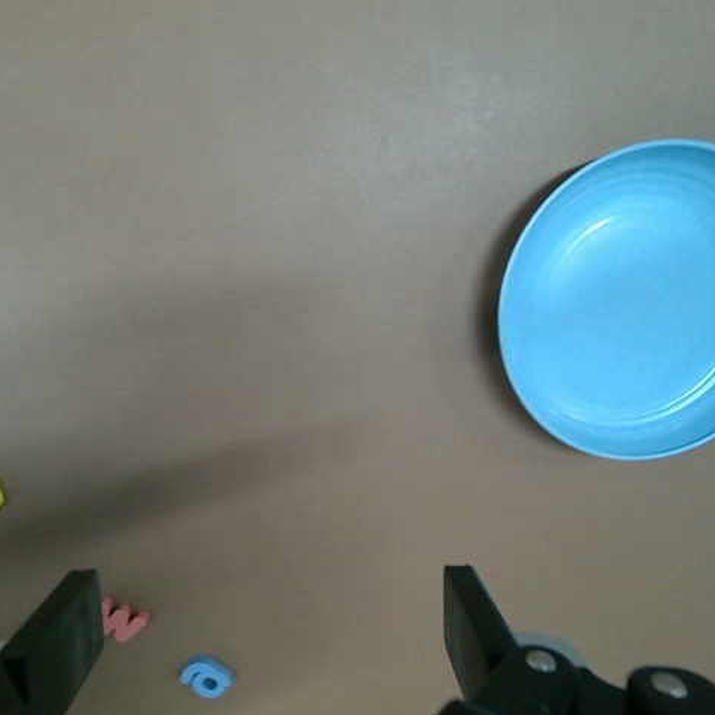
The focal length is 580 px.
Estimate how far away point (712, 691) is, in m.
0.094
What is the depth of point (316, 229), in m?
0.358
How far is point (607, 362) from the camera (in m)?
0.380
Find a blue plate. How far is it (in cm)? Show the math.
Pixel: (645, 300)
Edges: (644, 143), (644, 458)
Apparent size = 458 − 143 = 315 px
Real size ≈ 19.7 cm
Depth = focal length × real size / apparent size = 580 × 19.7 / 315 = 36.3 cm
